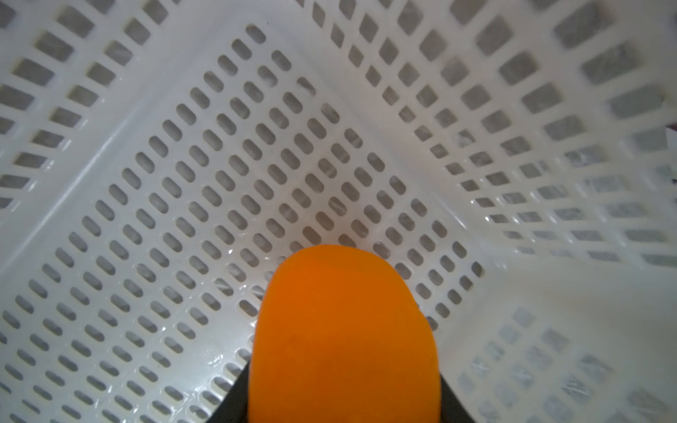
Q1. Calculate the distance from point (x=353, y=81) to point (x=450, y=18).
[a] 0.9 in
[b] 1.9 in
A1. b

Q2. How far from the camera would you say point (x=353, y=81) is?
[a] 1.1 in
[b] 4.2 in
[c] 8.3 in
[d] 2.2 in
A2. b

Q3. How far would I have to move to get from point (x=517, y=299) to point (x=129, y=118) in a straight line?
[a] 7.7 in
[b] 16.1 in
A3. a

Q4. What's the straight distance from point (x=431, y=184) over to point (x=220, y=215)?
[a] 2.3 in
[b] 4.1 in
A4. b

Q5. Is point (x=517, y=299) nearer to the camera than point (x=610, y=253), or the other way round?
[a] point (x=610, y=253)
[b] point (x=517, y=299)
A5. a

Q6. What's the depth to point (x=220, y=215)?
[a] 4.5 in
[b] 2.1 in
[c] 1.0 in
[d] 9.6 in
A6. a

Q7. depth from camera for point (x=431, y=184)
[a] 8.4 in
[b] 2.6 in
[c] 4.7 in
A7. c

